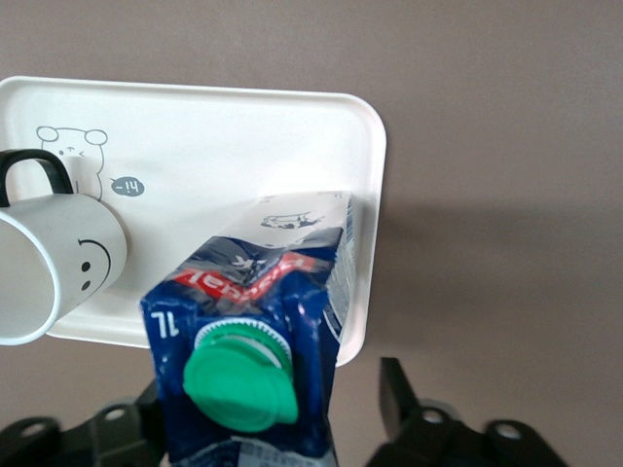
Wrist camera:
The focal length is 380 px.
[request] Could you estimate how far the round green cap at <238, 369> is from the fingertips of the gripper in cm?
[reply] 6.7 cm
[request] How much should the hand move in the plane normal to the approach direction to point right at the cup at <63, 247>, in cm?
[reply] left by 15.1 cm, then up by 4.2 cm
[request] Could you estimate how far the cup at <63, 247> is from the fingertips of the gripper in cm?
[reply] 17.9 cm
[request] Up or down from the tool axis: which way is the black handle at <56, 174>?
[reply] up
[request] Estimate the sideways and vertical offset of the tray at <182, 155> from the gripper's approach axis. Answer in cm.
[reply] left by 9.0 cm, then up by 10.6 cm
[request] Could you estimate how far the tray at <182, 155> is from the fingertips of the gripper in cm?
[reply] 20.0 cm
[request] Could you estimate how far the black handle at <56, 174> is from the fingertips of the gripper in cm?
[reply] 25.1 cm
